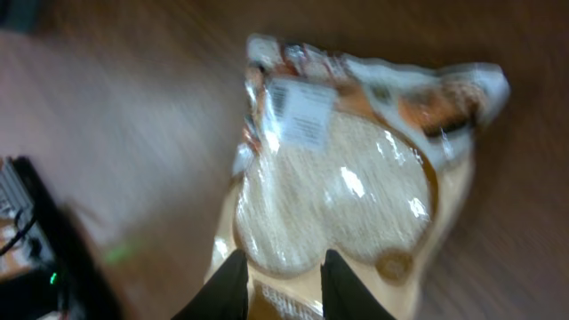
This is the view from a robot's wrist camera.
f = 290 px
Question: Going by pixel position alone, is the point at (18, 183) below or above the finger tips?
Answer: The point at (18, 183) appears above the finger tips in the image.

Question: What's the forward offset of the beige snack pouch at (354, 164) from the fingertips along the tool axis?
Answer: Approximately 103 millimeters.

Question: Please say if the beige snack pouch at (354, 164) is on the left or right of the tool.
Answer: That's right.

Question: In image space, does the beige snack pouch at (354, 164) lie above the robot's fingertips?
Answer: Yes.

